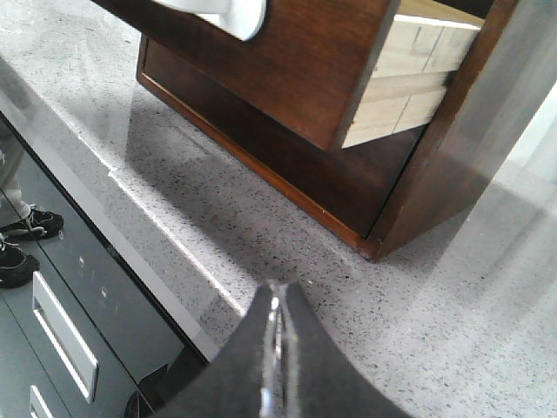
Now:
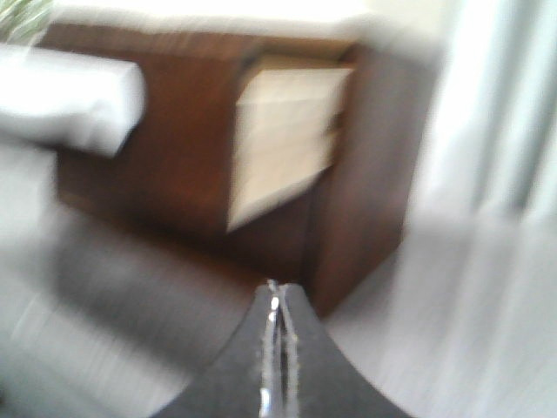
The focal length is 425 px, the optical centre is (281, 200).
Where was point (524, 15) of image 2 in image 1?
out of view
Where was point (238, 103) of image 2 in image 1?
[384, 31]
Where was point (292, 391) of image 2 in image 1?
on the gripper
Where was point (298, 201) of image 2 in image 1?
[390, 143]
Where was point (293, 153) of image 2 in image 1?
[411, 96]
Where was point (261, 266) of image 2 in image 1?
[330, 194]
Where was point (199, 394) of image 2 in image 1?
on the gripper
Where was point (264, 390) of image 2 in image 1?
on the gripper
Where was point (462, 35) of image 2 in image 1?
out of view
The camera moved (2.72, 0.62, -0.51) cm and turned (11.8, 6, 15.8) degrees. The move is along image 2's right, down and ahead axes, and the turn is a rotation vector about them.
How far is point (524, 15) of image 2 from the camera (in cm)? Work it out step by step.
In image 1: out of view, so can't triangulate
Estimated depth ≈ 63.1 cm
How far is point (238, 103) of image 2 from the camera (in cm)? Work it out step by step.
In image 1: (384, 31)
Lens distortion: small
With the camera's turn undone = (384, 31) rotated by (-11.8, -6, -15.8) degrees = (299, 113)
Parallax in x = 299 − 238 = 61 px
Pixels from centre = 299 − 281 = 18 px
Depth = (focal length × move right − pixels from centre × move ahead) ÷ parallax = (425 × 2.72 − 18 × (-0.51)) ÷ 61 = (1156 − (-9.18)) ÷ 61 = 1165.18 ÷ 61 = 19.1 cm
